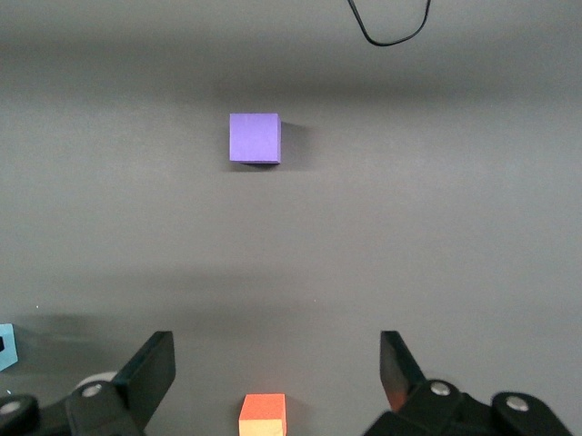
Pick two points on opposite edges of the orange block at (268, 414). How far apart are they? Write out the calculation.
Real span ≈ 6.5 cm
Edge pixels: (239, 414), (285, 414)
Span in pixels = 285 - 239 = 46 px
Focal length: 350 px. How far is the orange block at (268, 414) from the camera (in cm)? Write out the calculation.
Distance = focal length · real span / span in pixels = 350 · 6.5 / 46 = 49.5 cm
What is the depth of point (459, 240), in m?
0.502
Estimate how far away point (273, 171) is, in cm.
50.3
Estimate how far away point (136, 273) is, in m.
0.527
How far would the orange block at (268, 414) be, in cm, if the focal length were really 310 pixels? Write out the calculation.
Distance = focal length · real span / span in pixels = 310 · 6.5 / 46 = 43.8 cm
